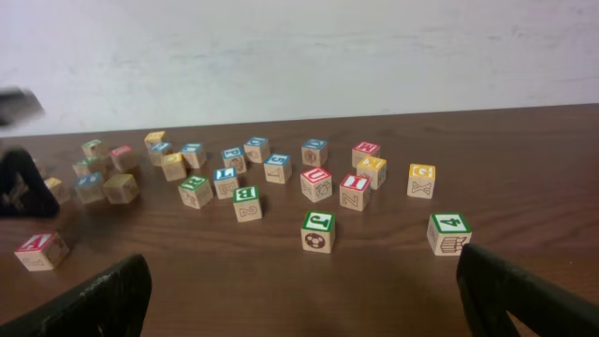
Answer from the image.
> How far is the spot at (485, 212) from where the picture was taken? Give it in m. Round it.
0.35
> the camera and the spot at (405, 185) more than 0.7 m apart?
No
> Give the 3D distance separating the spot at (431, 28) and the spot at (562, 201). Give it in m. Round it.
0.34
